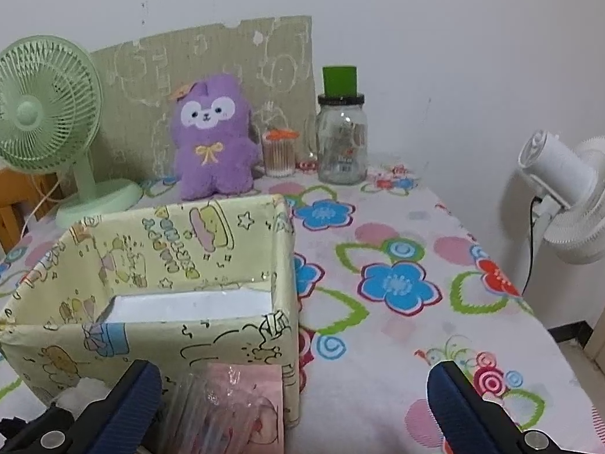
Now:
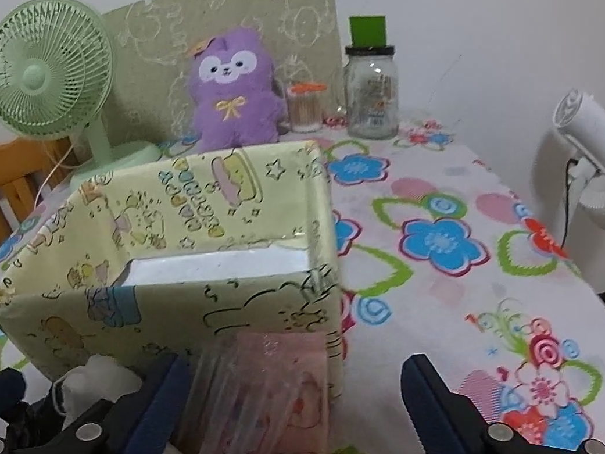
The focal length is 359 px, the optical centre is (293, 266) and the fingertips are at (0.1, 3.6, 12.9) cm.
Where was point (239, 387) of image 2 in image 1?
[207, 408]
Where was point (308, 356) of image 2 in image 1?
[266, 384]
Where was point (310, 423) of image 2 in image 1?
[268, 440]
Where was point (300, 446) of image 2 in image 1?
out of view
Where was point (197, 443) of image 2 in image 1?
[174, 453]
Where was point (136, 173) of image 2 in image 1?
[122, 218]
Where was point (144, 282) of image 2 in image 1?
[131, 319]
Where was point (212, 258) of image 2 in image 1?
[188, 297]
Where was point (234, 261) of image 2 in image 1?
[207, 301]
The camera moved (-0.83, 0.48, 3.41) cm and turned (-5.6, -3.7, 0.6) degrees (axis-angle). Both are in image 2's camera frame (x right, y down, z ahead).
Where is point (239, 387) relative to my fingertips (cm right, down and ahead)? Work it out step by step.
In image 1: (207, 408)
Lens distortion: too large to triangulate
Estimated depth ≈ 14.4 cm
Right of the camera ≈ -2.3 cm
Down from the camera ≈ 5.1 cm
From the fingertips = (right, down, depth) − fingertips = (-2.3, 5.1, 14.4) − (0.1, 3.6, 12.9) = (-2.4, 1.5, 1.5) cm
Would the fingertips close on that exact spot? maybe
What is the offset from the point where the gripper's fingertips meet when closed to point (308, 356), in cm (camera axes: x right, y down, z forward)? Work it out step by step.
In image 1: (266, 384)
Lens distortion: too large to triangulate
Estimated depth ≈ 15.1 cm
Right of the camera = (x − centre x) × depth ÷ focal length = (308 − 293) × 15.1 ÷ 359 = 0.6 cm
Down from the camera = (y − centre y) × depth ÷ focal length = (356 − 266) × 15.1 ÷ 359 = 3.8 cm
From the fingertips = (right, down, depth) − fingertips = (0.6, 3.8, 15.1) − (0.1, 3.6, 12.9) = (0.5, 0.2, 2.2) cm
Would the fingertips close on that exact spot? no
